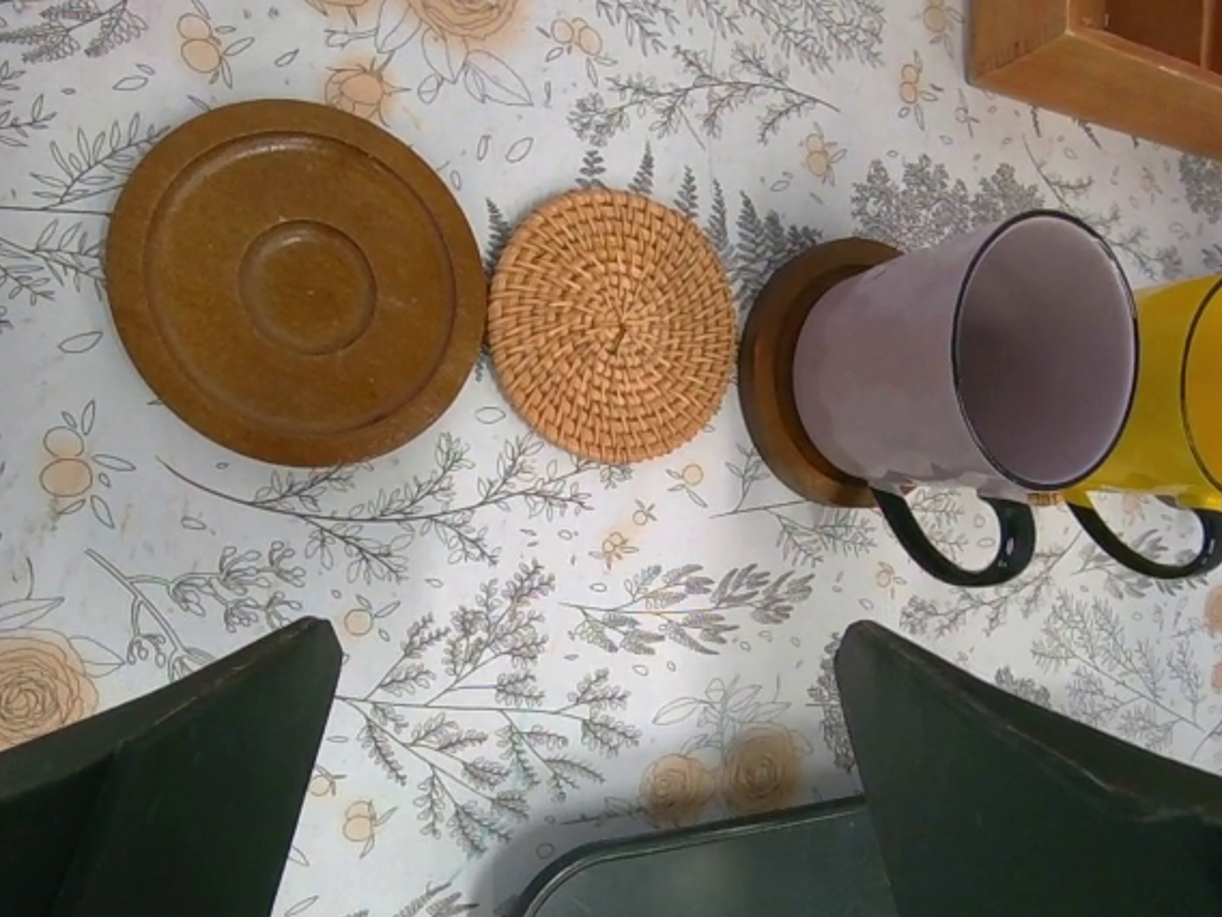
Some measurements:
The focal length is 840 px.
the dark wood coaster at <295, 278> width, estimated (cm): 10.8
the dark wood coaster at <295, 278> distance to camera (cm): 25.3
